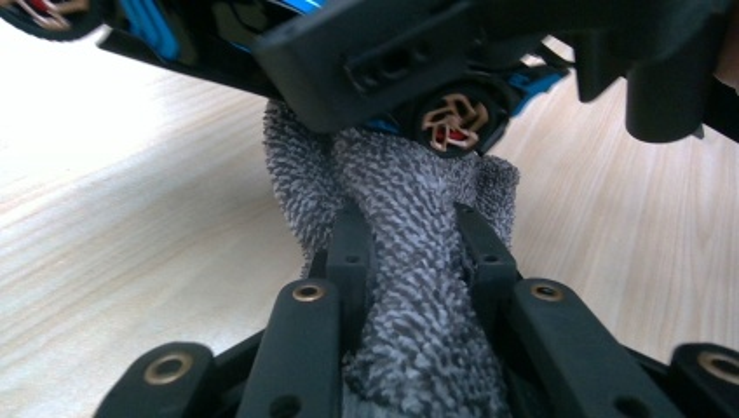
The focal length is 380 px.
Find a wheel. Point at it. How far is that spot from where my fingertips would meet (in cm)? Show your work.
Where the fingertips would meet: pixel (401, 234), depth ≈ 11.4 cm
Wheel: pixel (461, 119), depth ≈ 9.6 cm
Ahead = object depth - fingertip depth = 9.6 - 11.4 = -1.8 cm
Right of the fingertips ≈ 1.3 cm
Down from the fingertips ≈ -3.0 cm
Distance = √(ahead² + right² + down²) = √((-1.8)² + 1.3² + (-3.0)²) = 3.7 cm
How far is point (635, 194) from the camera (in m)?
0.244
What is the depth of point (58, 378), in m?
0.108
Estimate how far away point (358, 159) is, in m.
0.084
